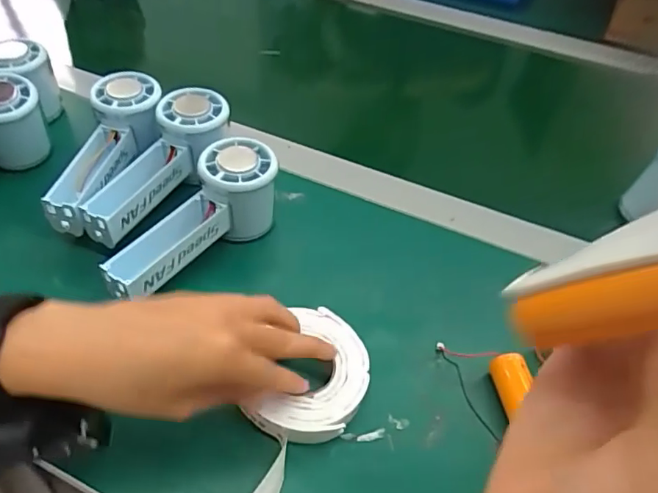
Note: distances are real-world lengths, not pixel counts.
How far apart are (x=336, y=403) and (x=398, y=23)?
601 millimetres

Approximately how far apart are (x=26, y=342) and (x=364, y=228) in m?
0.27

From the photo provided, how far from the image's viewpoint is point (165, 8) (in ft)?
2.85

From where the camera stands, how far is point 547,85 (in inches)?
31.99

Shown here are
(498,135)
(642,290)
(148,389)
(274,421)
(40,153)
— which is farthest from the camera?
(498,135)

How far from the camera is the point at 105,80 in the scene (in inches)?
17.47

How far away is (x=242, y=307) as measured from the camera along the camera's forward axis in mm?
273

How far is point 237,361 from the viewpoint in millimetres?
252

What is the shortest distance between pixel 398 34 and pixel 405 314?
52.6 centimetres

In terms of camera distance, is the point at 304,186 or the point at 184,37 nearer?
the point at 304,186

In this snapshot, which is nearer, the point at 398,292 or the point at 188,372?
the point at 188,372

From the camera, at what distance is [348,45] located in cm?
83.7

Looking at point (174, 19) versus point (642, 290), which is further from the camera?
point (174, 19)

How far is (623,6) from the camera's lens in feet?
2.15

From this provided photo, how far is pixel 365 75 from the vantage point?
0.89m

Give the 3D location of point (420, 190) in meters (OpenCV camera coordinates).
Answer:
(0.076, -0.046, 0.469)

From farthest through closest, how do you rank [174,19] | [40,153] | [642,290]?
[174,19]
[40,153]
[642,290]

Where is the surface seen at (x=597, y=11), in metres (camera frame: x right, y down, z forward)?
(0.365, -0.320, 0.809)

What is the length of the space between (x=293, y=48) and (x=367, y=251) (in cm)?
55.6

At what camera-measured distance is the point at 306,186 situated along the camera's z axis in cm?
46.1

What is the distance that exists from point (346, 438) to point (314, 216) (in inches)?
7.64

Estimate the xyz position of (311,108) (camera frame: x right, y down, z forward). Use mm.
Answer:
(-37, -247, 988)

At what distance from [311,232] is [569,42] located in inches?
18.28
